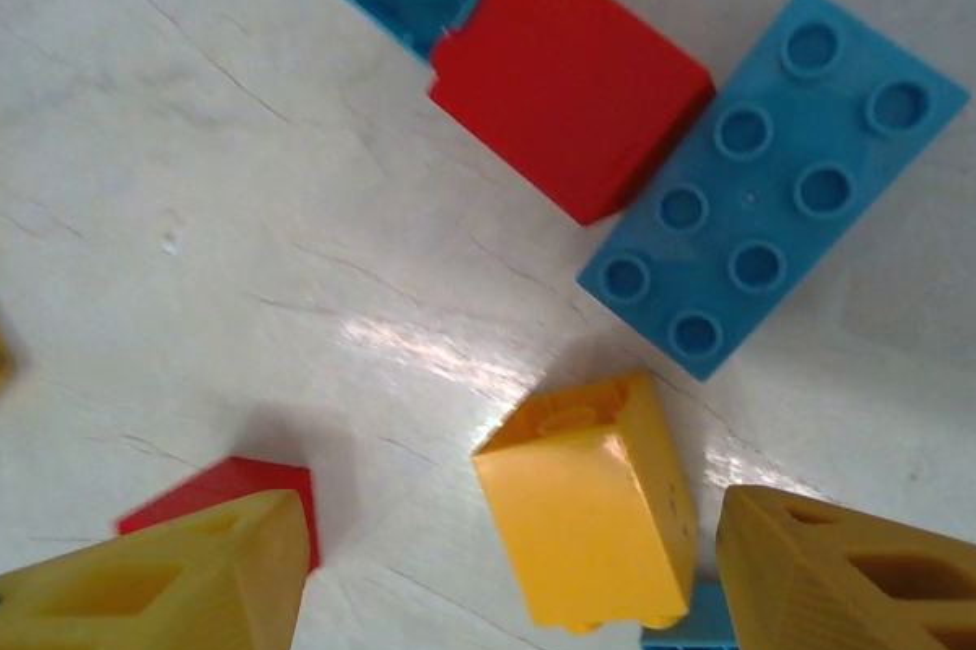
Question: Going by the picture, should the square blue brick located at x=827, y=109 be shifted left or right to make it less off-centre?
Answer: left

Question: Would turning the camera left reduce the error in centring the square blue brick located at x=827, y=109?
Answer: no

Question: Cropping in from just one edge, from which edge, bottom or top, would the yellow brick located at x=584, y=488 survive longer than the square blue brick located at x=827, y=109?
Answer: top

